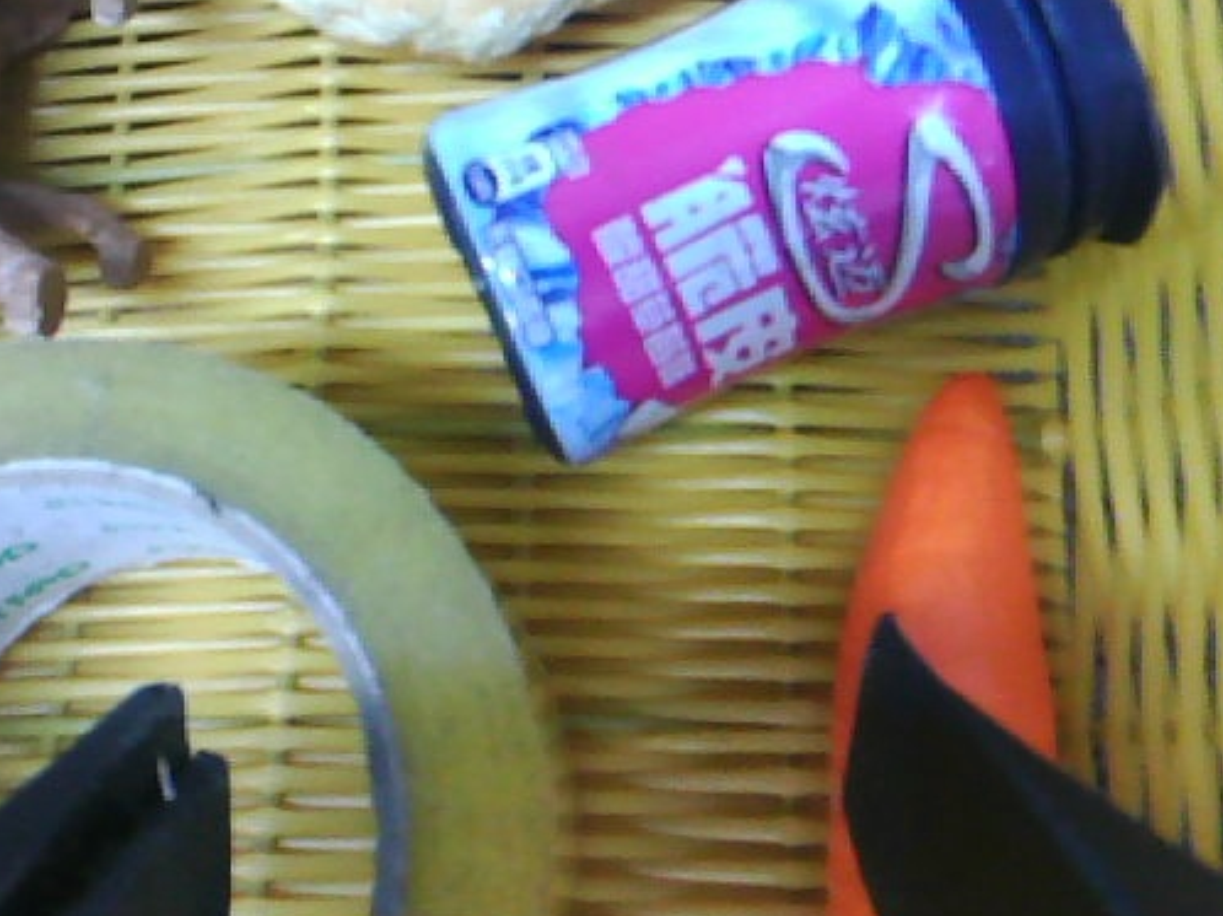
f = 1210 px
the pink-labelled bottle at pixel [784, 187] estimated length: 8 cm
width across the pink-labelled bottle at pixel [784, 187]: 4 cm
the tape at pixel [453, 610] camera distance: 13 cm
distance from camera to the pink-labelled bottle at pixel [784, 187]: 14 cm
